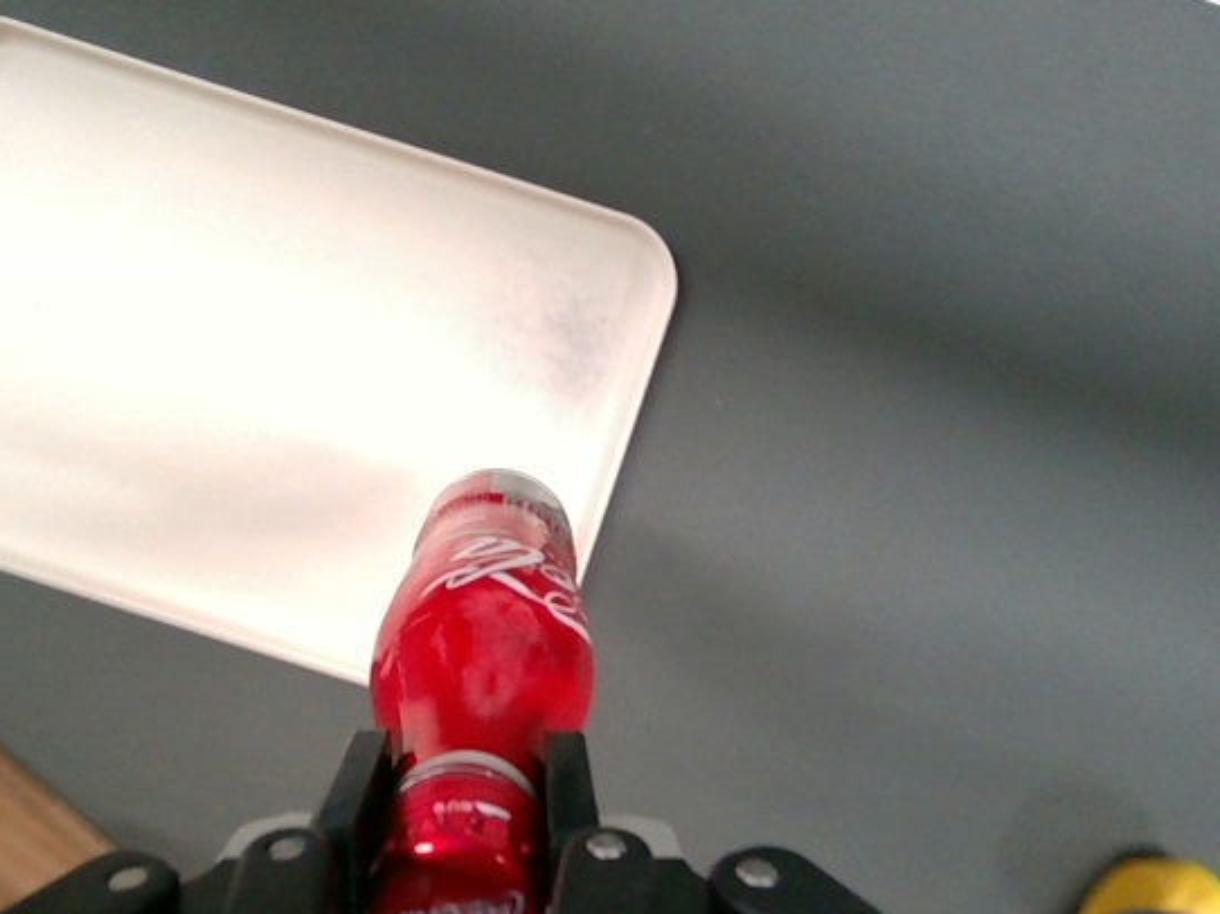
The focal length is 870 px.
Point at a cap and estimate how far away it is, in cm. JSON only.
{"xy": [458, 899], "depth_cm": 11.3}
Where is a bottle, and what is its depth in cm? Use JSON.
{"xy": [482, 671], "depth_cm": 14.8}
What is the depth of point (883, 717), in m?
0.465
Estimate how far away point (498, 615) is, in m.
0.159
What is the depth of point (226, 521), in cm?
45.4
